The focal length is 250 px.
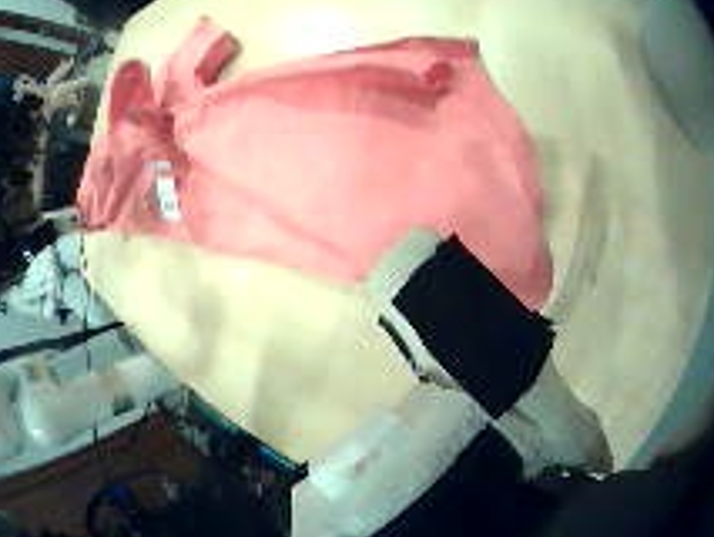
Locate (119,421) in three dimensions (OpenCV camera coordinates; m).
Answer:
(-1.430, 1.081, 1.030)

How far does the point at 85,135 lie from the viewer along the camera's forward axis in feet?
2.232

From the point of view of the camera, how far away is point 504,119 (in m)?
0.178

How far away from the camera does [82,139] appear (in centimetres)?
66.9

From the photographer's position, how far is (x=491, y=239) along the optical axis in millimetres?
174

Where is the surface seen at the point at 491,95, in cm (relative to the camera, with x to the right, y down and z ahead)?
(12.2, -13.8, 17.7)

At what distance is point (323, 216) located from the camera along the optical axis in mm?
197

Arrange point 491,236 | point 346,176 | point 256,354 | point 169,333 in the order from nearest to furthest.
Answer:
point 491,236
point 346,176
point 256,354
point 169,333

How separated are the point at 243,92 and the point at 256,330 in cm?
27.6

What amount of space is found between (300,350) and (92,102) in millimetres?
3172

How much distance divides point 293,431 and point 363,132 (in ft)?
1.183

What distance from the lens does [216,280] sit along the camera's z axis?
29.6 cm

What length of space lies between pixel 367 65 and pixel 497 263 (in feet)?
0.572

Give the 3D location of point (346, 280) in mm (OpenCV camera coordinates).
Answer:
(-8, 10, 220)

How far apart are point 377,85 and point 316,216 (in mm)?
125

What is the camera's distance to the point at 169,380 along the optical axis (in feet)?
1.287

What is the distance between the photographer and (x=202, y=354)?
1.081ft

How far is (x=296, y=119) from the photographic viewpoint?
0.216 meters

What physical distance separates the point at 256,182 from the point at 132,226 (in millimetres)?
245

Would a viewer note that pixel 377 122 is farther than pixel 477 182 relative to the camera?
Yes

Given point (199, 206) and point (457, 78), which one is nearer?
point (457, 78)

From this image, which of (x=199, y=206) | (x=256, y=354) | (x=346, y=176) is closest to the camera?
(x=346, y=176)

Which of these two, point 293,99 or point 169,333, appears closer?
point 293,99
